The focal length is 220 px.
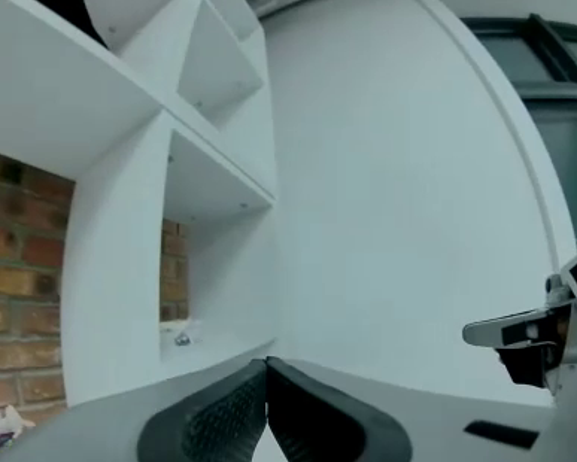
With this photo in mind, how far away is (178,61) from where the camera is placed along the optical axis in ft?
0.719

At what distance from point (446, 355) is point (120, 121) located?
841mm

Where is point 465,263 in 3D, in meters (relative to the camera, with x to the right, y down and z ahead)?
(0.504, 0.082, 0.563)

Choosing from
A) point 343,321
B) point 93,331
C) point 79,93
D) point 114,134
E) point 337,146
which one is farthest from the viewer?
point 337,146

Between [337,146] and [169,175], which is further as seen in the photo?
[337,146]

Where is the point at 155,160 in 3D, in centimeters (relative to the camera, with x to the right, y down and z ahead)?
(-12.1, -6.8, 18.3)

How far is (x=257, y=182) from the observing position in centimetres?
37.8

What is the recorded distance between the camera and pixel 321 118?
0.833 m

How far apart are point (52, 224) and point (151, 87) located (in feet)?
1.029

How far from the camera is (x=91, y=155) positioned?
229mm

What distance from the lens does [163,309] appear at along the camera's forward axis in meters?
0.467

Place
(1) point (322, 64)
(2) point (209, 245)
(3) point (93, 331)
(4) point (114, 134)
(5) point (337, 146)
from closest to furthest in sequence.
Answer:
(3) point (93, 331)
(4) point (114, 134)
(2) point (209, 245)
(5) point (337, 146)
(1) point (322, 64)

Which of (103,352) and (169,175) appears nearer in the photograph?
(103,352)

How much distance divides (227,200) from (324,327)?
19.37 inches

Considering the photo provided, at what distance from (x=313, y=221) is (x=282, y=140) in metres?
0.363

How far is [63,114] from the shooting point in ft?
0.513

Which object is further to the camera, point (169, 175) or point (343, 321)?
point (343, 321)

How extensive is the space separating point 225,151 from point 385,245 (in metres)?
0.539

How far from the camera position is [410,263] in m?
0.619

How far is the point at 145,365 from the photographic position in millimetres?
136

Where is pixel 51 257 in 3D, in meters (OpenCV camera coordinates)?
(-0.397, 0.038, 0.258)

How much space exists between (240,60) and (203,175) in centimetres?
34.3

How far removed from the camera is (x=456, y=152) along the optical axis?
0.633 metres
